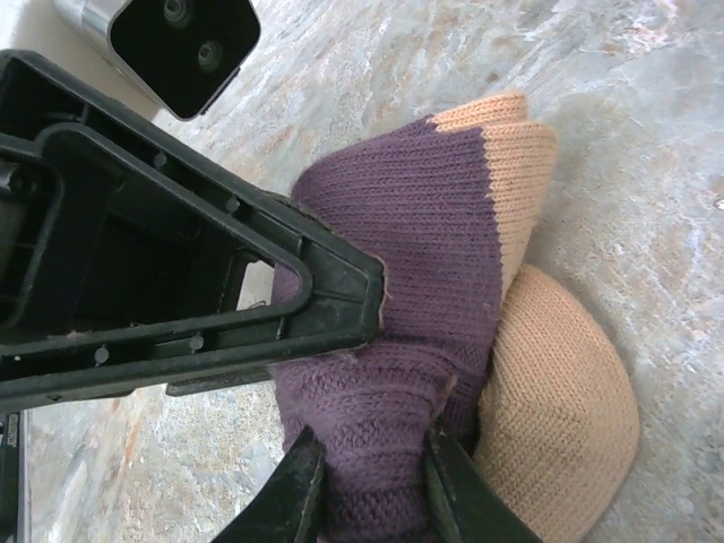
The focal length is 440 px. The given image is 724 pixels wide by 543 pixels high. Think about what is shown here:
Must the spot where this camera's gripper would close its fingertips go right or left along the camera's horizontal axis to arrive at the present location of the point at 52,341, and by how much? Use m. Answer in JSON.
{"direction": "left", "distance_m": 0.054}

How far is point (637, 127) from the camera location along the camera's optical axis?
0.12 m

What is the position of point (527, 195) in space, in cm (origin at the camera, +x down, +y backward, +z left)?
(-1.6, -9.4, -3.5)

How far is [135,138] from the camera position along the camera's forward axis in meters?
0.08

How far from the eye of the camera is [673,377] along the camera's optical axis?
89mm

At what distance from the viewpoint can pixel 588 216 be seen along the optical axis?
0.377 ft

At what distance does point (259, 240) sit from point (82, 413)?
0.927ft

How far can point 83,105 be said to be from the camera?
8.1cm

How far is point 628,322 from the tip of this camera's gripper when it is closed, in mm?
62

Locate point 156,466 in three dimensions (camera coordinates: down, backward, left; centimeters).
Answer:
(8.9, -20.1, 9.6)

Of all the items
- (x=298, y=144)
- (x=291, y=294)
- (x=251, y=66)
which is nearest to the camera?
(x=291, y=294)

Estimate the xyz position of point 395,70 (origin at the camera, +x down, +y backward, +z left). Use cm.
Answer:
(-9.4, -20.7, -1.4)

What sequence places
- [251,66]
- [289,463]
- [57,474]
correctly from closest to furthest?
1. [289,463]
2. [57,474]
3. [251,66]

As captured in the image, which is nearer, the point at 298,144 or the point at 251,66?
the point at 298,144

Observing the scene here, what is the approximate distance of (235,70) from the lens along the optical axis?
0.15 meters

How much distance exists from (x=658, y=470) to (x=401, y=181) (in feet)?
0.25

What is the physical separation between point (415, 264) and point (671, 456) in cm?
6.2

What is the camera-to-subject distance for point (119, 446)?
0.763 ft

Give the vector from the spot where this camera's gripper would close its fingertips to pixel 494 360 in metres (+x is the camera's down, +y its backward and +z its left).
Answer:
(-0.016, -0.001, -0.026)

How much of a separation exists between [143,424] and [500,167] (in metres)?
0.22

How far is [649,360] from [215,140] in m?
0.32

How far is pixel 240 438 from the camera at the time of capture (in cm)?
17.0

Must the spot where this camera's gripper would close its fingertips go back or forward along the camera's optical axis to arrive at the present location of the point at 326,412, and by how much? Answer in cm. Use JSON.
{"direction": "back", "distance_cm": 1.8}

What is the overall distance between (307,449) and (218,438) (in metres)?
0.12

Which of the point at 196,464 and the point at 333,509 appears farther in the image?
the point at 196,464

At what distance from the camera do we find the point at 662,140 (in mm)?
110

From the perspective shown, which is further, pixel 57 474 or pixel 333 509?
pixel 57 474
